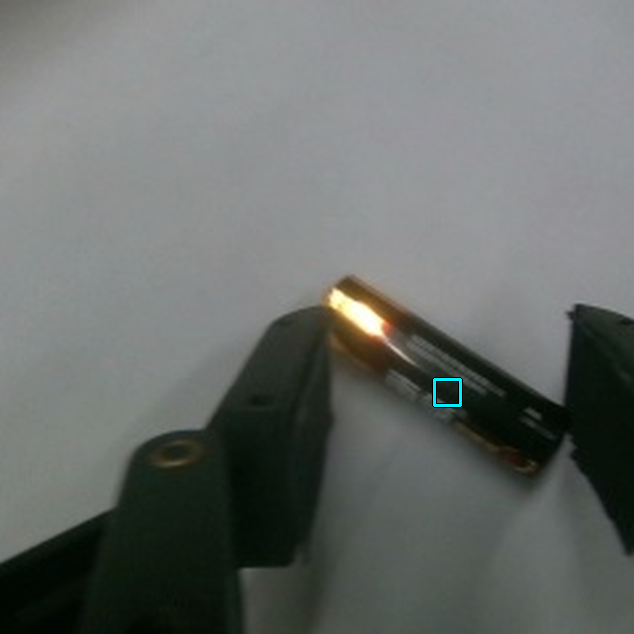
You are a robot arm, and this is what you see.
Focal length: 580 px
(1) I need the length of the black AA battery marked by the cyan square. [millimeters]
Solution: Approx. 47 mm.
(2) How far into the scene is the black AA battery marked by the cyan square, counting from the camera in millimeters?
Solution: Approx. 104 mm.
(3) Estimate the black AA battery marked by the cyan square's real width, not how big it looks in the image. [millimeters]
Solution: Approx. 13 mm.
